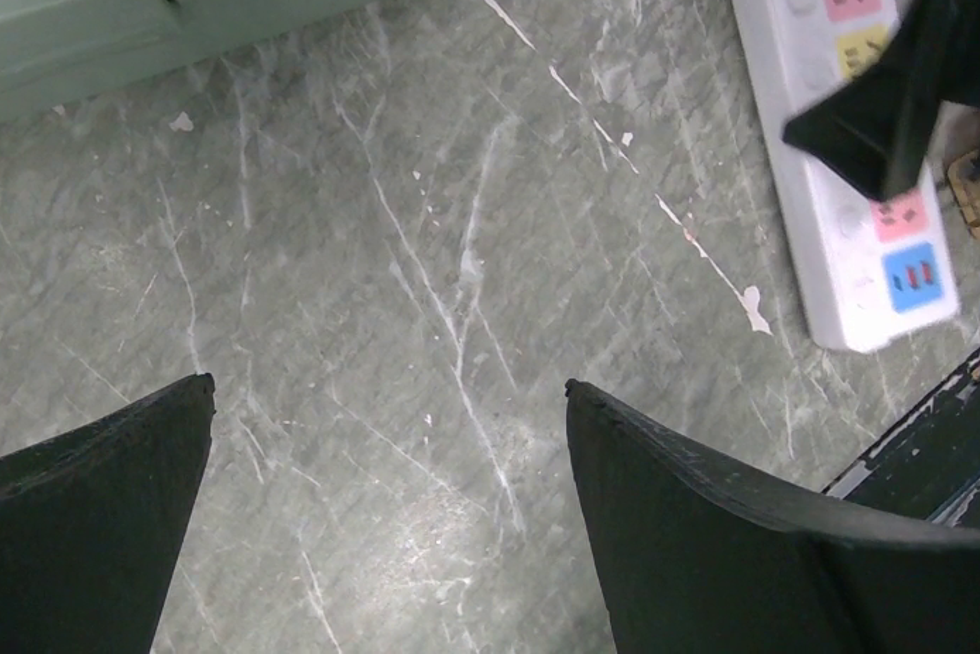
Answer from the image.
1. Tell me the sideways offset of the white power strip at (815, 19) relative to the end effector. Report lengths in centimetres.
right: 22.6 cm
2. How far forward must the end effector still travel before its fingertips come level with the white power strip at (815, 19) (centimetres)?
approximately 26.0 cm
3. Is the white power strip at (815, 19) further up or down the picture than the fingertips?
up
